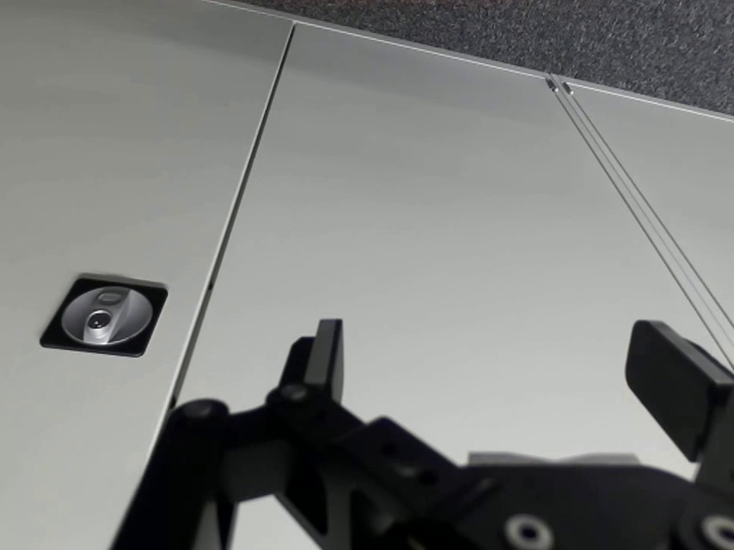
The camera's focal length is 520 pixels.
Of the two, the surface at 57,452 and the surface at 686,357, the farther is the surface at 57,452.
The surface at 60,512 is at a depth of 0.365 meters.
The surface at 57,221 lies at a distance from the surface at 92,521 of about 0.340 meters.
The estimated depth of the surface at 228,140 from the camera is 0.760 meters.
